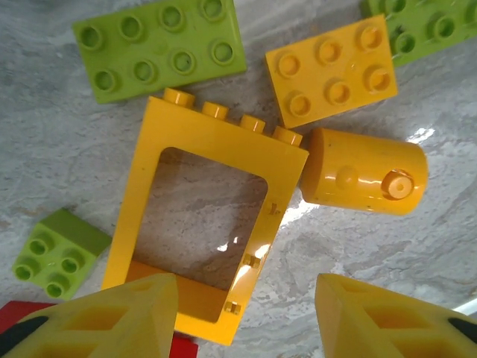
Query: Euclidean distance to the gripper's fingertips: which is smaller, that of the small lime green square brick at (56, 254) or that of the red brick at (15, 309)? Name the object.
Result: the small lime green square brick
Query: Is the direct distance between the orange-yellow six-stud brick at (332, 71) and the gripper's fingertips at most 15 cm?
Result: yes
Query: Hey, is the long lime green brick at (160, 48) more than 20 cm away from the gripper's fingertips if you measure in a straight line?
Result: no
